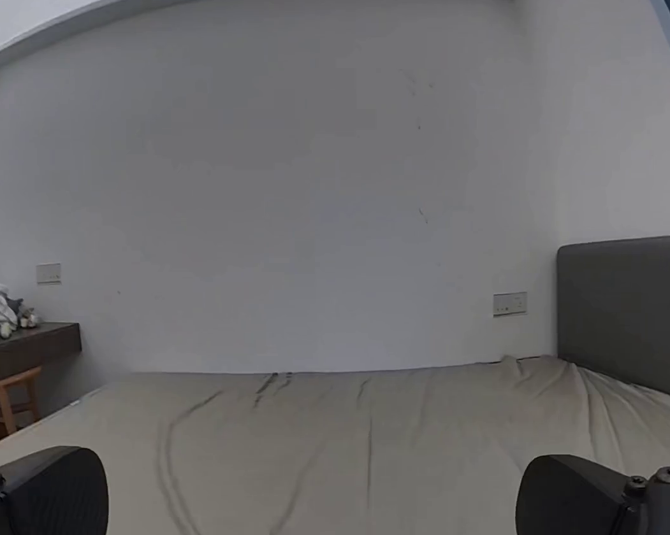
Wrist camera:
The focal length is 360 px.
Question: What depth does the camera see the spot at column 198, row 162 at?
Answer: Approx. 1.46 m

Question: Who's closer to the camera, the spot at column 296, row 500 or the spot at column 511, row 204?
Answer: The spot at column 296, row 500

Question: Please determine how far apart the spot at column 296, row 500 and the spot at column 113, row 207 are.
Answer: Approx. 1.45 m

